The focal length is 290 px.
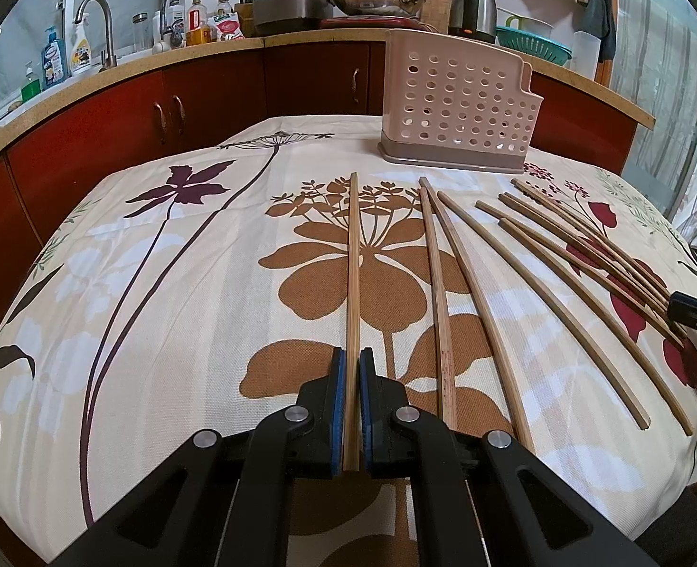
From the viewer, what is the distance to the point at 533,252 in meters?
0.193

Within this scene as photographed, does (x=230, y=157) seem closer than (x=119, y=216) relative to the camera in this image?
No

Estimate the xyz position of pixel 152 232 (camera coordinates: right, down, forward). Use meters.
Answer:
(-0.166, -0.043, 0.204)

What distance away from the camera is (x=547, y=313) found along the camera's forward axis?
0.493 feet

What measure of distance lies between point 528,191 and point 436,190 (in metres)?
0.116

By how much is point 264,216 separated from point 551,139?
731 millimetres

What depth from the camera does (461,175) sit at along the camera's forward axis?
278 millimetres

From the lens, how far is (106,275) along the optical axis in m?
0.168

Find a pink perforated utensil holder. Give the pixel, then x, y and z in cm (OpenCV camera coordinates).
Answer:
(456, 106), at (10.8, -17.9, 24.1)

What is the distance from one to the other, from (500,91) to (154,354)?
36.4cm

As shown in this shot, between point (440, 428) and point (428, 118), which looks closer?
point (440, 428)

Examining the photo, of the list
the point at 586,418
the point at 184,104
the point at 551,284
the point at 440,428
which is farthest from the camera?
the point at 184,104

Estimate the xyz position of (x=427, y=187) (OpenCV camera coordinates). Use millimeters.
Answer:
(70, -86, 247)

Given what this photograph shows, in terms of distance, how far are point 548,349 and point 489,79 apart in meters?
0.257

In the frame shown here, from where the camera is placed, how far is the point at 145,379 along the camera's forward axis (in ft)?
0.384

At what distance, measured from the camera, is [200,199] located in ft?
0.776

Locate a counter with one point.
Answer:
(590,91)

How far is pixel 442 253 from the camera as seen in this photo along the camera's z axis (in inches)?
7.38

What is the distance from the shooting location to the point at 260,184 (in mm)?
252

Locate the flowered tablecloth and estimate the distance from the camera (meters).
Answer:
[162, 311], 0.148 meters
